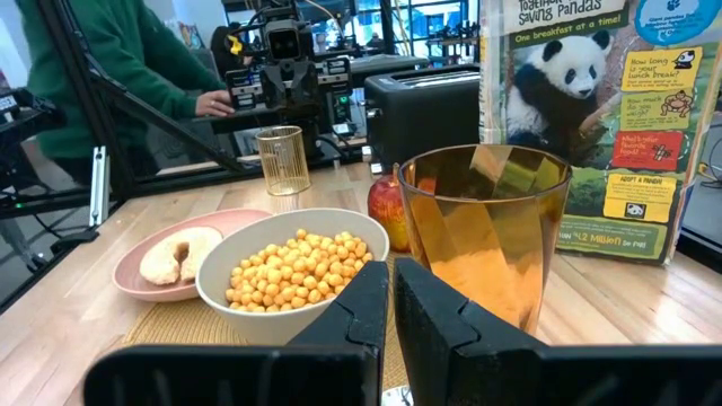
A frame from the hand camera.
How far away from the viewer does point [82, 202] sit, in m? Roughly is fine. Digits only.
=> 0.70
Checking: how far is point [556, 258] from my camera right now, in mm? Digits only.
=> 381
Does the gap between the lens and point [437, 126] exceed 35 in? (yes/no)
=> no
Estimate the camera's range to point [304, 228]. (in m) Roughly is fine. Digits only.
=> 0.39
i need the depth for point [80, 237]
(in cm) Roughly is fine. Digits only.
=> 56
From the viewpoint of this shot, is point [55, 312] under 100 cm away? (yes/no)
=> yes
